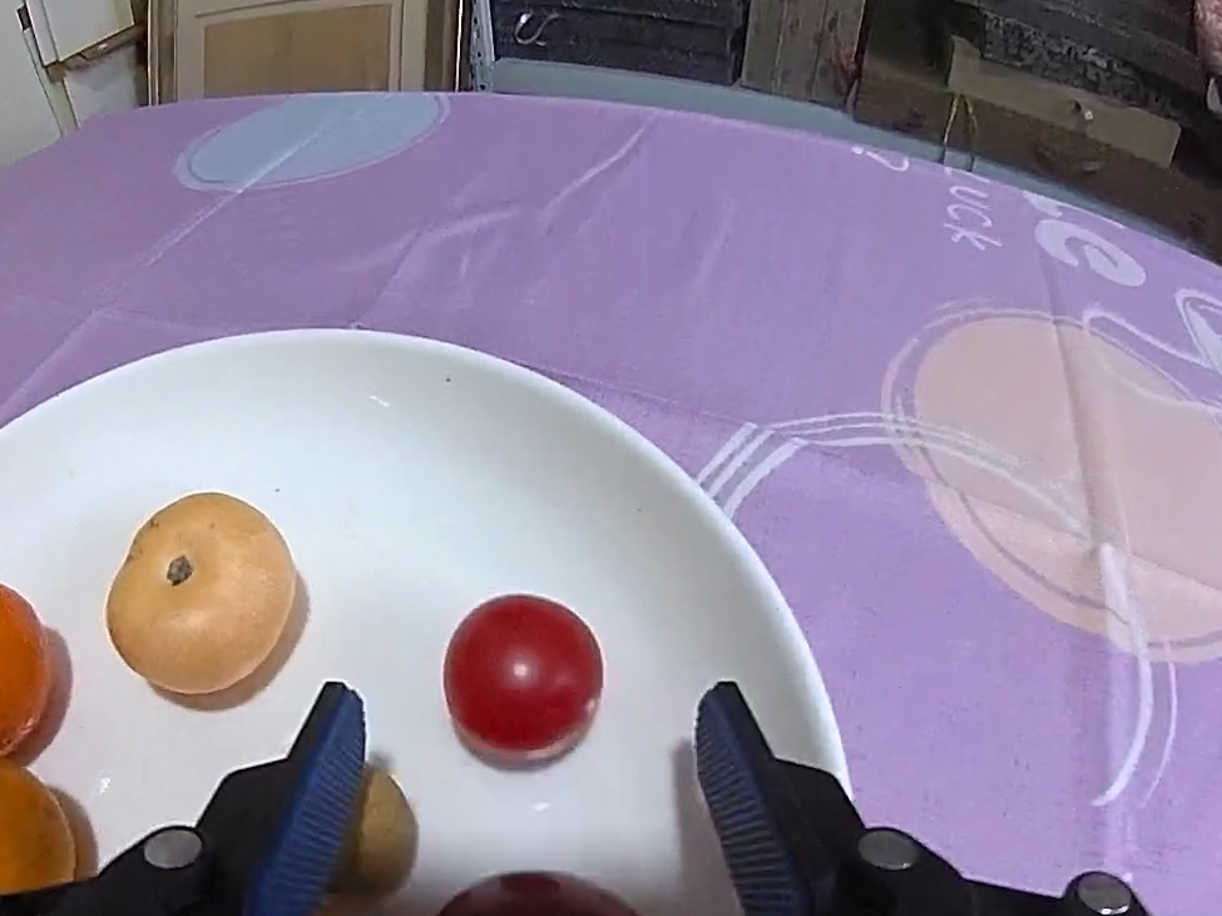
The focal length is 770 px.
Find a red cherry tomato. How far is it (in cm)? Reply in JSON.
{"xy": [523, 667], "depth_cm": 13.7}
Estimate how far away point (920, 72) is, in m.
0.852
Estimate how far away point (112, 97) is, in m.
1.148
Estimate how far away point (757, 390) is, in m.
0.234
